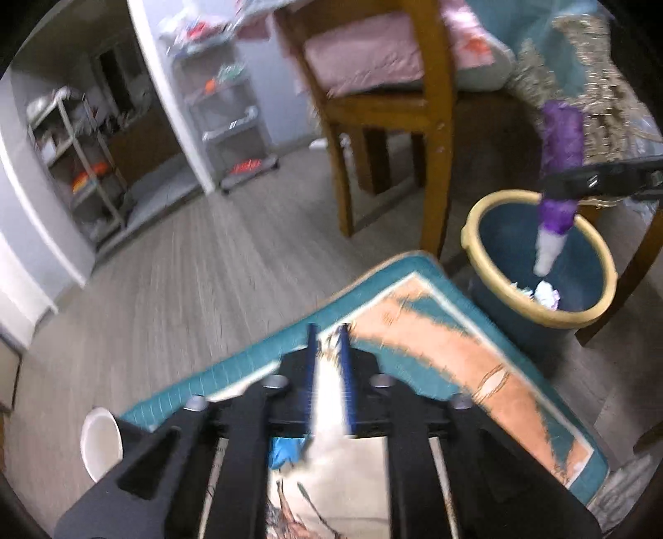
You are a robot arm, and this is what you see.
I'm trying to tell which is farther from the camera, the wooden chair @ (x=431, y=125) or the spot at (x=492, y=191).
The spot at (x=492, y=191)
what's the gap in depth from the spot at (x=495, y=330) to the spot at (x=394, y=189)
67.0cm
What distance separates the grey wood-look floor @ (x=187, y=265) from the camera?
88.5cm
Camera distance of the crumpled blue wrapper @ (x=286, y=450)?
20.3cm
